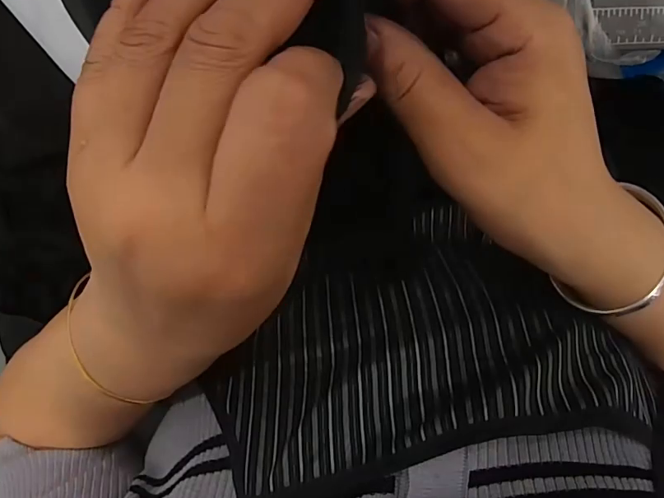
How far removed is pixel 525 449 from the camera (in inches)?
7.23

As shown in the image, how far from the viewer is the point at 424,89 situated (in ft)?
0.49

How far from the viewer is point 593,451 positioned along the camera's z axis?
0.18 metres

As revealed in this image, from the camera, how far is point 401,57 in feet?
0.49

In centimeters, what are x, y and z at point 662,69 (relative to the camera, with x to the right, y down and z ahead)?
(58.3, -30.5, 70.5)

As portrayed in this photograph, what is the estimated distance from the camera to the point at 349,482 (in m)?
0.18

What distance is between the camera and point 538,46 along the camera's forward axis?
0.436 feet

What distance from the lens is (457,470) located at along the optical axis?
0.18m

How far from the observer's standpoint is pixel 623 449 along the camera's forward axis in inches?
7.01

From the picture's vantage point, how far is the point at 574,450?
0.587 ft
